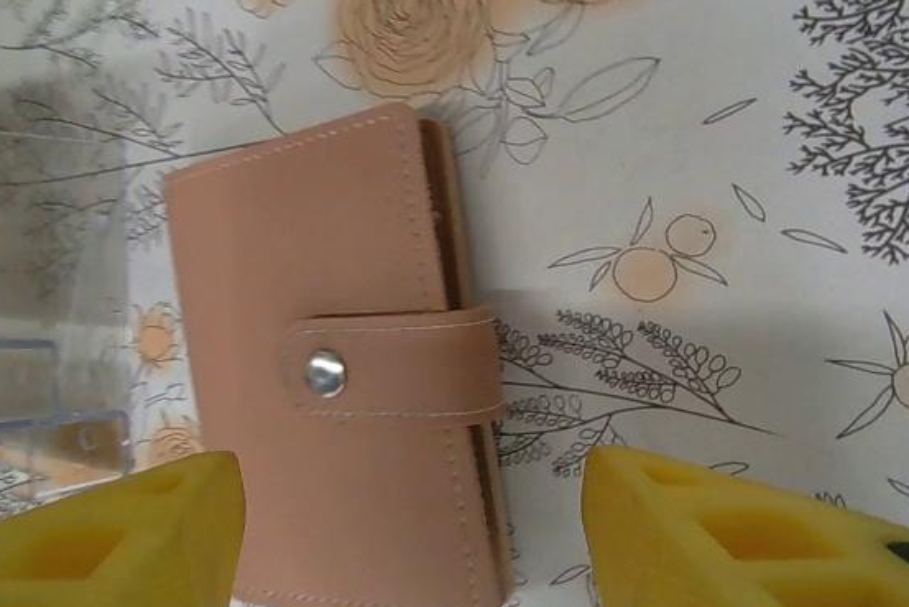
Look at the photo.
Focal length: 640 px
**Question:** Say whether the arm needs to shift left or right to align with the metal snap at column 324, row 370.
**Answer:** left

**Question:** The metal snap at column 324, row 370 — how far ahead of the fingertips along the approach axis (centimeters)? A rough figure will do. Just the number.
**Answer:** 4

